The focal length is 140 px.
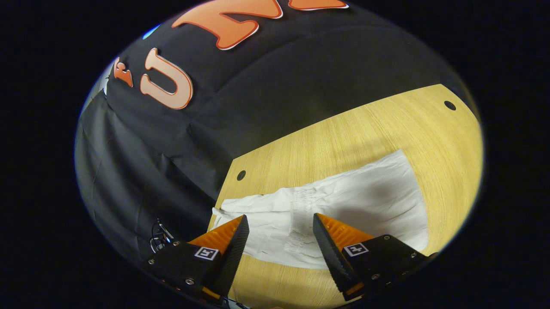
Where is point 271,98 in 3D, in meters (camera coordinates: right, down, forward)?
(-0.011, -0.176, 0.330)

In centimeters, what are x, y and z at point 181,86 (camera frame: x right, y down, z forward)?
(-30.6, -26.4, 30.6)

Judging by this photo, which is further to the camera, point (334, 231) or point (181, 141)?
point (181, 141)

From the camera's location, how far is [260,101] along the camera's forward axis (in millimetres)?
336

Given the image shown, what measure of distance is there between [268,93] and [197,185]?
71.9 cm

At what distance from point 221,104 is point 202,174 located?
20.93 inches

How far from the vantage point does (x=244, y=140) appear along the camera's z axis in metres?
0.48

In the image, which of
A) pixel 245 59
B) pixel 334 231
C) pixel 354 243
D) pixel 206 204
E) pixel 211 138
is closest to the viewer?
pixel 354 243

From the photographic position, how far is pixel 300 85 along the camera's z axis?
0.29m

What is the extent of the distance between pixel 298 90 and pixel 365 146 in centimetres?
22.1

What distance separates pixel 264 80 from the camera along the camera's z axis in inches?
10.95

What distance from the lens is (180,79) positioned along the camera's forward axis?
28.1 cm

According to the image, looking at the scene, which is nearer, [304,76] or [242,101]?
[304,76]

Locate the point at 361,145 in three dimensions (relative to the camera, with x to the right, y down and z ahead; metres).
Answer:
(0.157, -0.026, 0.216)

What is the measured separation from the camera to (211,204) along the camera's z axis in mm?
714

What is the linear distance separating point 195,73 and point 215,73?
0.07m

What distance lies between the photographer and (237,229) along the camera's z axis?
0.10m

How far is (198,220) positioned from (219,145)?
1.837 ft

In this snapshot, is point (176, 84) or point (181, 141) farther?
point (181, 141)

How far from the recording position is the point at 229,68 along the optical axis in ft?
0.85

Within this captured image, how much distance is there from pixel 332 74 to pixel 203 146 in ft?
1.89

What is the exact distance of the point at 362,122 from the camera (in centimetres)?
24.5

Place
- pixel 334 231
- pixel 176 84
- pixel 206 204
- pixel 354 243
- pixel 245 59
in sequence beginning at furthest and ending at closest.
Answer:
pixel 206 204, pixel 176 84, pixel 245 59, pixel 334 231, pixel 354 243
